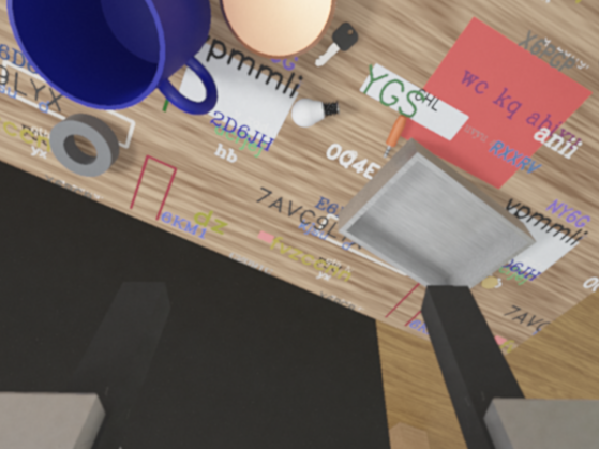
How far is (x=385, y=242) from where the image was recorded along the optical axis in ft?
1.42

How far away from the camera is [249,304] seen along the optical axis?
767 millimetres

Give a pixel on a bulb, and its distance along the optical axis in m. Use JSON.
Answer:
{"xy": [313, 111], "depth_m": 0.338}

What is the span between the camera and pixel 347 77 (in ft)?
1.11

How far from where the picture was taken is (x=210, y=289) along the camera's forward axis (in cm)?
74.9

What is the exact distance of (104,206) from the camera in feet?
2.54

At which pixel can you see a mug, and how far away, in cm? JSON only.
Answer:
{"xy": [113, 28], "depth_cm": 32.5}

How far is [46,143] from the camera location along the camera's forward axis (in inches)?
15.60

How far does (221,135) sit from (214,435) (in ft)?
1.40

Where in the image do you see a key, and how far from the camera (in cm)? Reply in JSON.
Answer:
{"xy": [340, 42], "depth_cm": 32.0}

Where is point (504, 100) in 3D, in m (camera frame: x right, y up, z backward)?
(0.176, 0.107, -0.343)

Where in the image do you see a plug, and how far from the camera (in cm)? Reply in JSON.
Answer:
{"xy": [395, 133], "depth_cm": 35.7}

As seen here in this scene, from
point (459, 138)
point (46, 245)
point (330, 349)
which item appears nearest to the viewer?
point (459, 138)

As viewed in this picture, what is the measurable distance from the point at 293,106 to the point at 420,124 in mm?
117

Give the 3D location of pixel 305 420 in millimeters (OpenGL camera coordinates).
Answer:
(10, -316, -650)

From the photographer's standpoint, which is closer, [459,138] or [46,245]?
[459,138]

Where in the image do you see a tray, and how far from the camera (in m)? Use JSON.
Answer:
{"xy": [432, 221], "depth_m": 0.417}

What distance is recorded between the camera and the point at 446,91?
1.121 ft

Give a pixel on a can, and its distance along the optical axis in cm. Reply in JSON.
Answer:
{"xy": [278, 3], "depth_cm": 27.9}

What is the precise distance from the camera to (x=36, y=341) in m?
0.54

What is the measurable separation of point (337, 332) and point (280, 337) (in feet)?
0.45

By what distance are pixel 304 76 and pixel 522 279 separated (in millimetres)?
335

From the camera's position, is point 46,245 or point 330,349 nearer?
point 46,245
